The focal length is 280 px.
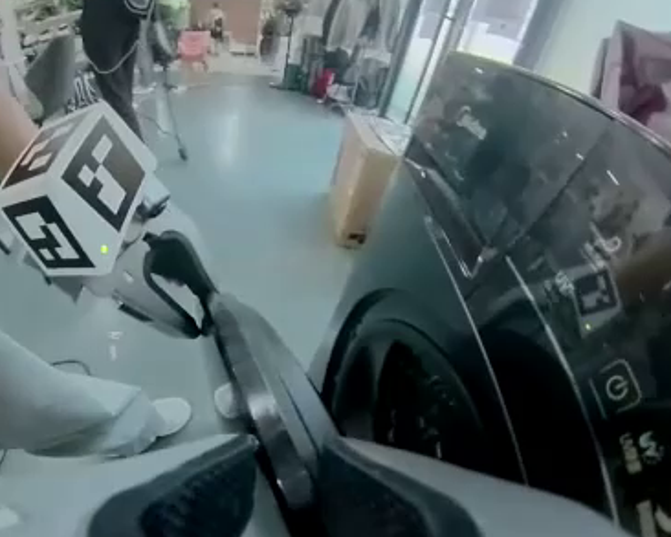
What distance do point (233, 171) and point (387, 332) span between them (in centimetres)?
162.2

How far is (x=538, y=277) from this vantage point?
15.0 cm

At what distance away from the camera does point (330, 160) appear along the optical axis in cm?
204.3

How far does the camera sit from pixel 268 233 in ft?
4.230

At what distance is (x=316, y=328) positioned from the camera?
0.991 m

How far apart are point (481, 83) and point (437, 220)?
0.414 feet

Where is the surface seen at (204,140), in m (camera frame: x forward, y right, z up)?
(1.884, -0.953, 1.000)

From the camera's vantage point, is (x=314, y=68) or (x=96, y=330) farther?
(x=314, y=68)

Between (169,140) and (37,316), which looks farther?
(169,140)

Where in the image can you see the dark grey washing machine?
(583, 257)

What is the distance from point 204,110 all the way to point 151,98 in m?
0.849

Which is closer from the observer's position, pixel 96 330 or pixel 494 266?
pixel 494 266

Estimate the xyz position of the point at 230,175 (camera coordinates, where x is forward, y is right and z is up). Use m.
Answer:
(1.590, -0.624, 0.585)

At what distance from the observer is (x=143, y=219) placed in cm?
19.5

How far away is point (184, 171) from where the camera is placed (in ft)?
4.983

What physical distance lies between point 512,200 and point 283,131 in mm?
2470

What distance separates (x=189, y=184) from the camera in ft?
4.700

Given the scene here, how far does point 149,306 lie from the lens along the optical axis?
7.51 inches
